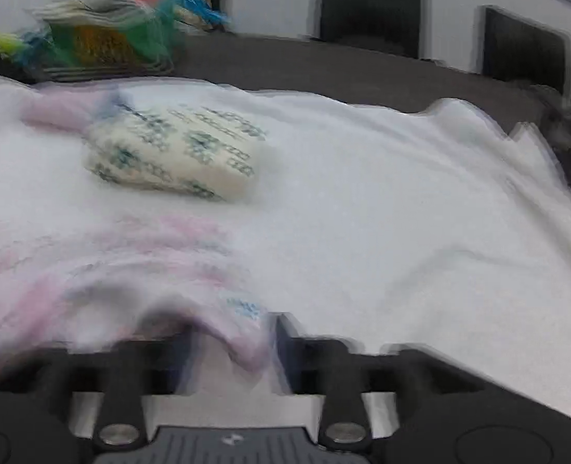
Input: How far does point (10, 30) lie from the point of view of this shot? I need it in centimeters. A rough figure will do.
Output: 200
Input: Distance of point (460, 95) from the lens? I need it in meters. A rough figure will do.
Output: 0.81
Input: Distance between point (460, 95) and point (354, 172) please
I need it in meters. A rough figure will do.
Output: 0.52
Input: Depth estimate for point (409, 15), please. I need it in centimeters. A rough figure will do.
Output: 139
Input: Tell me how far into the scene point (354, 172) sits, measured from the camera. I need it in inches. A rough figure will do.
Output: 19
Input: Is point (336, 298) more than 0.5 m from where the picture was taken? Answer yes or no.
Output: no
